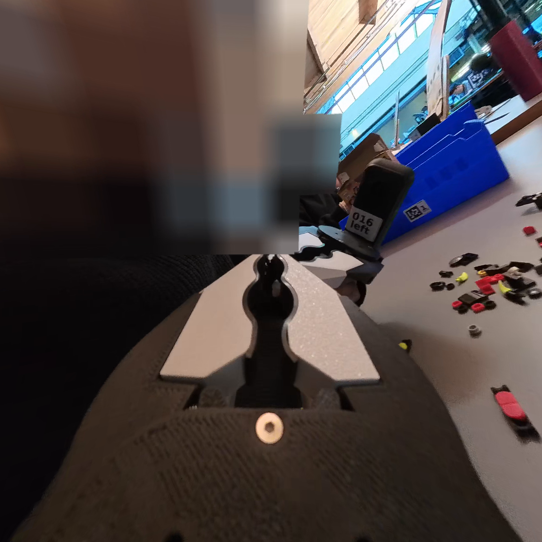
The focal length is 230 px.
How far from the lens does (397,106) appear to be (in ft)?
6.646

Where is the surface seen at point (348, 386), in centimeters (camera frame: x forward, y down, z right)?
(6.2, 3.2, 2.1)

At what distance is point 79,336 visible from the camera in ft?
0.555

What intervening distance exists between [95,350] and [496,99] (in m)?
5.166

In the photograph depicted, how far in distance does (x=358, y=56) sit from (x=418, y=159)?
6.440 metres

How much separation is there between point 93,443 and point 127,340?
0.526 feet

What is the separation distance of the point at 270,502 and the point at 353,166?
0.666 metres

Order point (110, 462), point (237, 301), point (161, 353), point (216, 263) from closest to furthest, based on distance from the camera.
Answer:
point (110, 462), point (161, 353), point (237, 301), point (216, 263)

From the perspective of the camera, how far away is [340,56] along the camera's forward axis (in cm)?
477.7

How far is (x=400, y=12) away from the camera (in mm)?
4508

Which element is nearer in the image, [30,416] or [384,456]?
[384,456]

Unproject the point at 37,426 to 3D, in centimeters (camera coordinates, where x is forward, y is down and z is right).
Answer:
(14.1, 9.7, -14.5)

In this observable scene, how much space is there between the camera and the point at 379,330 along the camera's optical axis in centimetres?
7.9

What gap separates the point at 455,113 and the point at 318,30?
5168mm

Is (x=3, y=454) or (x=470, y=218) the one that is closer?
(x=3, y=454)

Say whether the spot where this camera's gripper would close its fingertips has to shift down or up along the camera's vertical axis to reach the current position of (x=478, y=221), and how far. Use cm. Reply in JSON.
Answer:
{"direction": "up", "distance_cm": 5.6}

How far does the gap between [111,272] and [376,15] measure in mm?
6968

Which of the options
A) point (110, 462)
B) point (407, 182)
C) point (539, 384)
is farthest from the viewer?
point (407, 182)

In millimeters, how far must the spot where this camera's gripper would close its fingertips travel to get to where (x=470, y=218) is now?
369

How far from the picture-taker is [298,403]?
0.237 m

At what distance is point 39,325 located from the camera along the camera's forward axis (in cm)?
15.6

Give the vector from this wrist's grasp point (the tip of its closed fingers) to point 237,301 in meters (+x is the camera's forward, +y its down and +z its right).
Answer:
(-0.062, 0.026, -0.013)

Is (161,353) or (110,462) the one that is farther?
(161,353)

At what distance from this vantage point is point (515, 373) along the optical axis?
14.0 cm

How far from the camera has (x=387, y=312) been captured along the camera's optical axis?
0.288 m

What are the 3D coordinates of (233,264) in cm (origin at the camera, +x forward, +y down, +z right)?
(33.4, -0.9, -5.4)

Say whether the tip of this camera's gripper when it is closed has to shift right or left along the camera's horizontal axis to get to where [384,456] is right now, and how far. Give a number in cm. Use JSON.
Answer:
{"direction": "right", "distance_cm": 2.3}
